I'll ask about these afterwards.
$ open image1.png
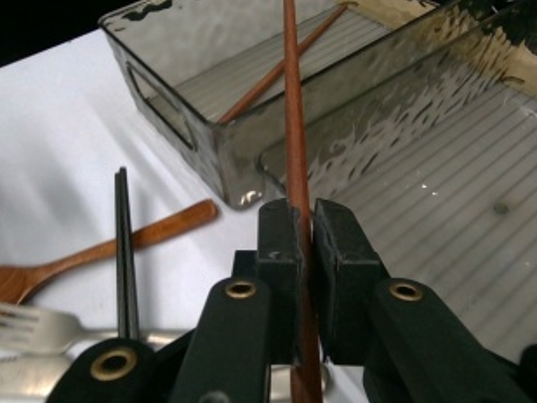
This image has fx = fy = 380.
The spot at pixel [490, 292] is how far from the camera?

20 centimetres

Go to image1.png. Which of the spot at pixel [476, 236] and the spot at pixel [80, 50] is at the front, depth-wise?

the spot at pixel [476, 236]

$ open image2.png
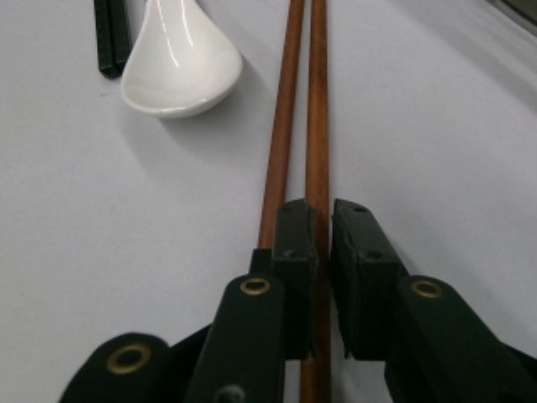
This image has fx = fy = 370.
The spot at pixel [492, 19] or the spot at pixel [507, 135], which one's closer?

the spot at pixel [507, 135]

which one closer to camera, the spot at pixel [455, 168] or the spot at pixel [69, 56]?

the spot at pixel [455, 168]

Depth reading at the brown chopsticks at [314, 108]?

13 centimetres

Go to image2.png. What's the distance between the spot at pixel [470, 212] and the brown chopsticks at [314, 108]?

6 centimetres

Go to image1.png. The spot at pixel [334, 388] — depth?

18 centimetres

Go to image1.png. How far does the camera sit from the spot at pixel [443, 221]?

23 centimetres

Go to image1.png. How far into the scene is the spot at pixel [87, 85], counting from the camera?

34 centimetres

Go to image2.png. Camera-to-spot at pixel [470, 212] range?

12 centimetres

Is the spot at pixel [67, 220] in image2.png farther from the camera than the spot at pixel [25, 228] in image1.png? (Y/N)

N

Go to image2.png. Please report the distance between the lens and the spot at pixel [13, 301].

11 centimetres

